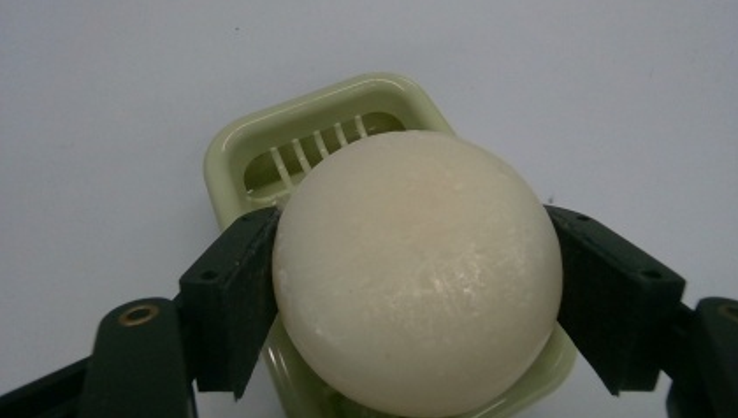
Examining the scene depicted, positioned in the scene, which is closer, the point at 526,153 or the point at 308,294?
the point at 308,294

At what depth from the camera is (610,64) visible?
192 millimetres

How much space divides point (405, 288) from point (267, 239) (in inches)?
1.28

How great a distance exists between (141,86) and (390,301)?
0.581 feet

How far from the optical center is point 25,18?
0.659ft

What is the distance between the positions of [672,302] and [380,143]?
6.3cm

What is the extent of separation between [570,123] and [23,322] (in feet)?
0.77

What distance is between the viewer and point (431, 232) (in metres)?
0.07

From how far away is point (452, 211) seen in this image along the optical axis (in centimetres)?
7.6

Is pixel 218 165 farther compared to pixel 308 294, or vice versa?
pixel 218 165

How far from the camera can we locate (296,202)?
0.09 meters

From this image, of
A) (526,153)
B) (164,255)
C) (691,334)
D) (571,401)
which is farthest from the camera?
(526,153)

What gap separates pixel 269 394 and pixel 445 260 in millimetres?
90

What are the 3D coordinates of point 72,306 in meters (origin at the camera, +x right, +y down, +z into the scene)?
(-0.109, 0.036, 0.140)

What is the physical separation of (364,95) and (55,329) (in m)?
0.14

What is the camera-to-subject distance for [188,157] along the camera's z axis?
0.17 meters

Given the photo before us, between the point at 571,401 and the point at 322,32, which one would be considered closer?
the point at 571,401

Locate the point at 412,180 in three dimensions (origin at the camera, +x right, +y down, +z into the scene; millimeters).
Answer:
(9, -6, 80)

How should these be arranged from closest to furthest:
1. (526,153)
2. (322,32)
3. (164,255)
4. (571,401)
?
(571,401) → (164,255) → (526,153) → (322,32)

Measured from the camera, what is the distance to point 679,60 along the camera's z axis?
0.19 m

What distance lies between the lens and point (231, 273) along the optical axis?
0.07m

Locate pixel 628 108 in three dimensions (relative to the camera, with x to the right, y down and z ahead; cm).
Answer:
(12.4, -4.8, 18.0)

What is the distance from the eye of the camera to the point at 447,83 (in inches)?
7.28
